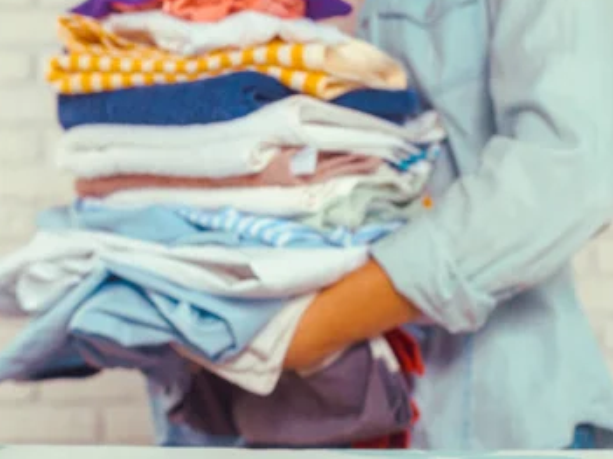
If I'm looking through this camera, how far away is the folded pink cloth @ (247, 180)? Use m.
Maybe 1.648 m.
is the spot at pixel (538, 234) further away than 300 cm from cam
nope
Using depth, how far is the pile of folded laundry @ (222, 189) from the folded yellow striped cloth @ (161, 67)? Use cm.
approx 11.5 cm
